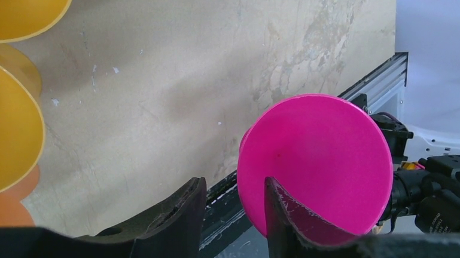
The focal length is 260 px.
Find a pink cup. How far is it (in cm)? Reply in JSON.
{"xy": [313, 144], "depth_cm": 16.0}
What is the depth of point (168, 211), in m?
0.09
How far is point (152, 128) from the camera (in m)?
0.35
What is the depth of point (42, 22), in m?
0.13
